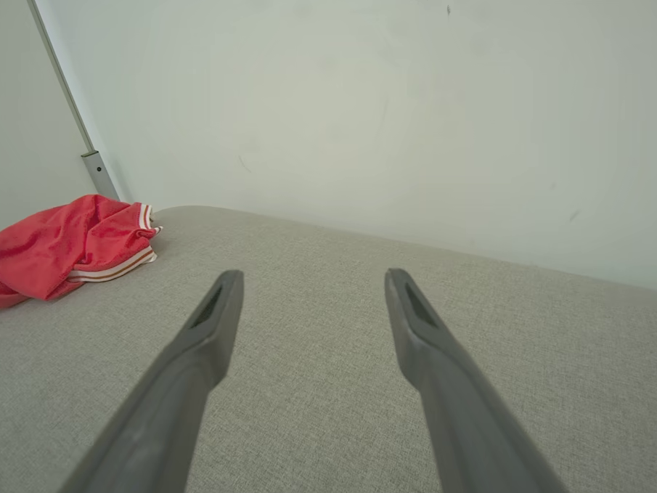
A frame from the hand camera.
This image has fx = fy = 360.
Of point [323, 64] and point [587, 329], nearest the camera position is point [587, 329].
Point [424, 473] lies at roughly 197 millimeters from the camera.
From the lens, point [366, 144] is about 542 millimeters away.
Looking through the camera, the garment at [54, 249] is about 386 millimeters away.
Along the camera's viewing axis, point [345, 287] is 339 millimeters out.
From where the picture was taken, point [71, 123] is about 846 millimeters away.
